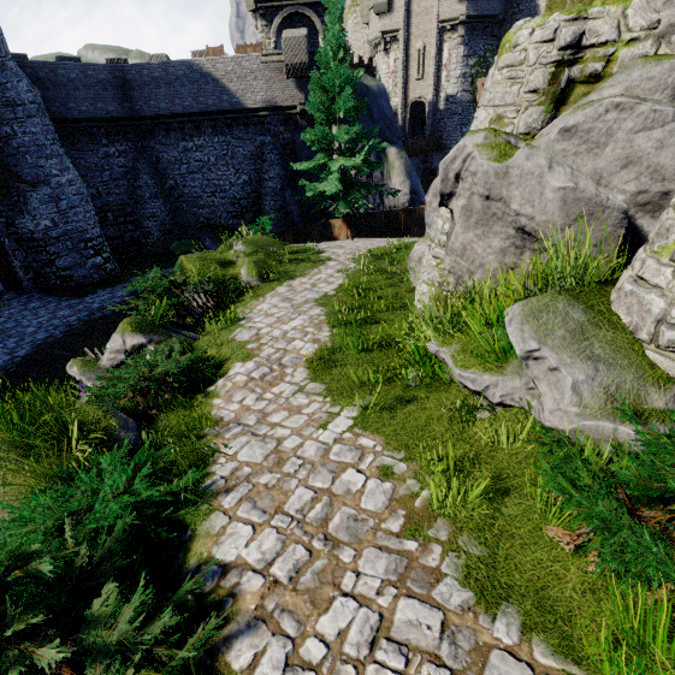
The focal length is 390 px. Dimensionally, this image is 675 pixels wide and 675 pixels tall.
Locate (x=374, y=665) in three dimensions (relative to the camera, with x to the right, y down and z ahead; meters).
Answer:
(0.25, 2.22, 2.53)

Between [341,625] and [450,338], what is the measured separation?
12.5 feet

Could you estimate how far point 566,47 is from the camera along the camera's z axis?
5.99 metres

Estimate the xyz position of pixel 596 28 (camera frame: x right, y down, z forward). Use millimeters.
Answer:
(3772, -4509, 5915)

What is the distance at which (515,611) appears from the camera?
9.31 ft

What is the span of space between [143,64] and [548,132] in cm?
2518

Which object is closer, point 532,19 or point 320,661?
point 320,661

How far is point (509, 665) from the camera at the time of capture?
2.48 m

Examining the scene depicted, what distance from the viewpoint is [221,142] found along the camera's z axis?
2455 cm

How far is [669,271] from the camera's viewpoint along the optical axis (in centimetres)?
384

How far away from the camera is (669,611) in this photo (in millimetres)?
2391

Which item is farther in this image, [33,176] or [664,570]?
[33,176]

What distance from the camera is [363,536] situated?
12.0ft

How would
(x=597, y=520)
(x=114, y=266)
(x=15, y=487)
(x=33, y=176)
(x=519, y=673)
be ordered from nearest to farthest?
1. (x=519, y=673)
2. (x=597, y=520)
3. (x=15, y=487)
4. (x=33, y=176)
5. (x=114, y=266)

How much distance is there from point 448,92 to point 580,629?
4118 centimetres

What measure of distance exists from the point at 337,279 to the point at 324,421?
6901 mm

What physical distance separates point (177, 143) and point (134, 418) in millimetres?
23855

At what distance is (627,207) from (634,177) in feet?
1.23

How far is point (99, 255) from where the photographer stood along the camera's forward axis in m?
21.6

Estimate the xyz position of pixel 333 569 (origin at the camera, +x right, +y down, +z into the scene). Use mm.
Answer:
(-36, 2042, 3305)

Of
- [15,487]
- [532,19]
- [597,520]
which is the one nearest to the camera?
[597,520]

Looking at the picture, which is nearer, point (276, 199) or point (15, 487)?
point (15, 487)

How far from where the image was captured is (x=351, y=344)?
7256 millimetres
